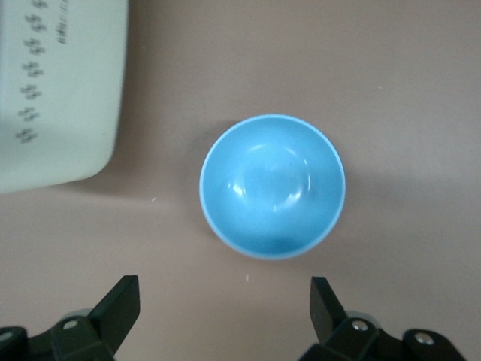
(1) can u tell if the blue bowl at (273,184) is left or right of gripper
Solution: Hmm, right.
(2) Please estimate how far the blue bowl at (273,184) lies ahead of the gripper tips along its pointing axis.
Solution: Estimated 0.151 m.
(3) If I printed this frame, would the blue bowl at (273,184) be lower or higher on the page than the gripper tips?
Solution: In the frame, the blue bowl at (273,184) appears higher than the gripper tips.
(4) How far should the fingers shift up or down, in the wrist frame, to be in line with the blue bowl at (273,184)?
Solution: Around 0.048 m up, I think.
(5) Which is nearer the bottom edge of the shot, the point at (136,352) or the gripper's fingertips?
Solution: The point at (136,352) is closer to the bottom edge than the gripper's fingertips.
